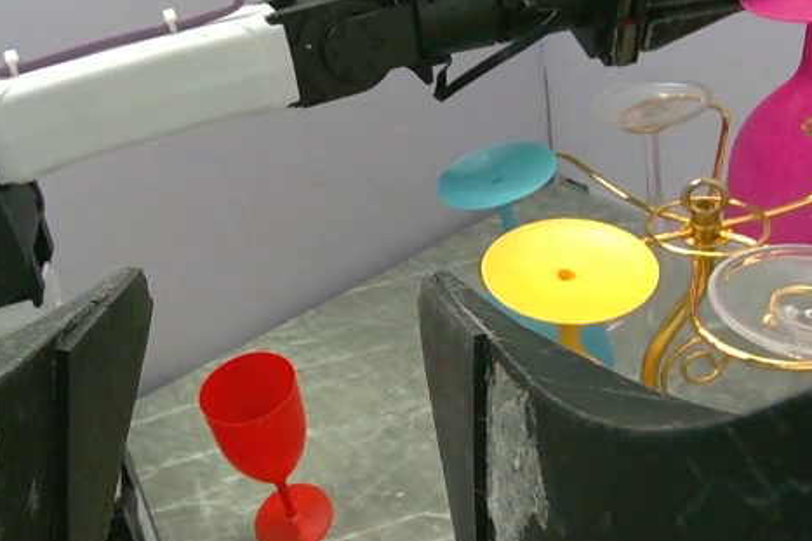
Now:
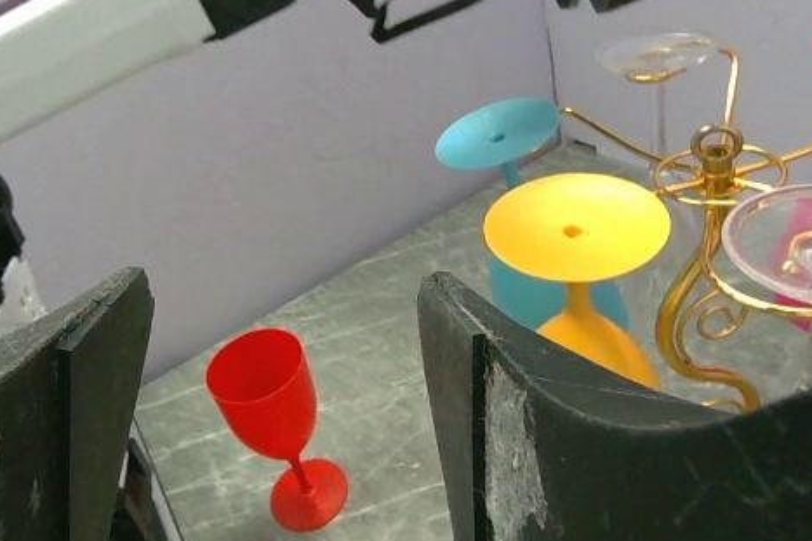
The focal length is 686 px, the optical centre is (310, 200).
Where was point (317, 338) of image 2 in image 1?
[307, 363]
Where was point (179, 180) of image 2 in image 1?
[179, 200]
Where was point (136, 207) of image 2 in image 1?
[135, 225]
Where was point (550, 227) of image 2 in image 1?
[545, 269]
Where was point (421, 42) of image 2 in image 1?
hidden
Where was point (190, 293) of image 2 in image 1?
[183, 312]
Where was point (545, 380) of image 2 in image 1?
on the gripper
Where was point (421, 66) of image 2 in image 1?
[421, 100]
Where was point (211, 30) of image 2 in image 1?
moved
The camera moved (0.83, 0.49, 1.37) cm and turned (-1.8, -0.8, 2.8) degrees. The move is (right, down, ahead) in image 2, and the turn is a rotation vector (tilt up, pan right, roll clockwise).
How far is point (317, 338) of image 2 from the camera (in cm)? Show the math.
Match in image 1: (307, 363)
Lens distortion: small
Without the rotation = (307, 363) rotated by (1.8, 0.8, -2.8) degrees = (324, 340)
Shift in x = 324 - 317 = 7 px, too small to triangulate
Estimated depth ≈ 80.9 cm
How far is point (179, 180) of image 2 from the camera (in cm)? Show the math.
Match in image 1: (179, 200)
Lens distortion: small
Without the rotation = (179, 200) rotated by (1.8, 0.8, -2.8) degrees = (188, 185)
Shift in x = 188 - 179 = 9 px, too small to triangulate
Estimated depth ≈ 78.7 cm
